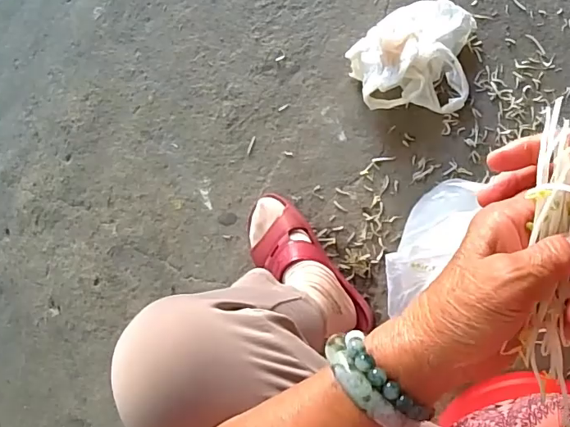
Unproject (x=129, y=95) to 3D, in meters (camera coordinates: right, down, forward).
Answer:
(-0.310, -0.220, 0.920)

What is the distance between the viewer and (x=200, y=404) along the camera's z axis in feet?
0.985

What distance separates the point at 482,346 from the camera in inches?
9.03

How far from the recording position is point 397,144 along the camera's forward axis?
2.328ft

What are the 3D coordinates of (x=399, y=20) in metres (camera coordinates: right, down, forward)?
(0.151, -0.283, 0.685)

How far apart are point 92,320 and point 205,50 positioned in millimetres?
556

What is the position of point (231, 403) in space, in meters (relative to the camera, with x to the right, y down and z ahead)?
(-0.039, 0.115, 0.300)

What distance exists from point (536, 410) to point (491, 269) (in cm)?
19.3

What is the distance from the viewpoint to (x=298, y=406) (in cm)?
26.1

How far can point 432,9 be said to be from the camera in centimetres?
66.8

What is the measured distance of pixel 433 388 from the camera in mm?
247

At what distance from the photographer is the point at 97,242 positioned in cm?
94.9

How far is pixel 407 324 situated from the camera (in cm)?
25.1

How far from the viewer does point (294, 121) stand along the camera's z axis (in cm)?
77.8
